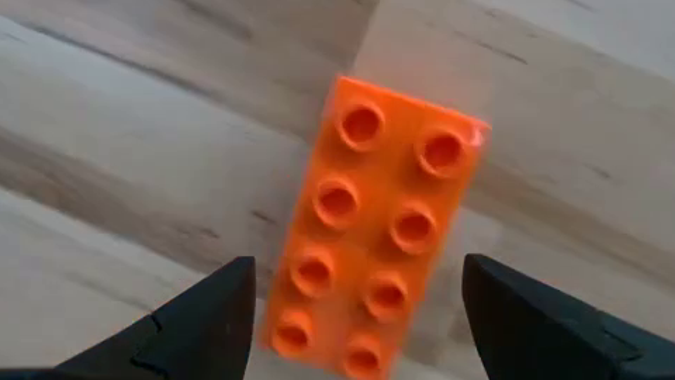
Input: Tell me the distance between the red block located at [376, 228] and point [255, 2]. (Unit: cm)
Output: 6.2
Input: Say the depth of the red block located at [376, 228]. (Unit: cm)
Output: 9.8
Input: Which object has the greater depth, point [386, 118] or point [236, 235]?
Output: point [236, 235]
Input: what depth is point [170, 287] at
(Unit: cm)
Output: 12.9
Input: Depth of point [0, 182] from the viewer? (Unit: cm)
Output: 12.5
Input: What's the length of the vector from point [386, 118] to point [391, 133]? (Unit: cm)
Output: 0.3
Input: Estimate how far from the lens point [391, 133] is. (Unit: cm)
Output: 9.4
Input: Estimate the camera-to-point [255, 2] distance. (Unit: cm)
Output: 11.0
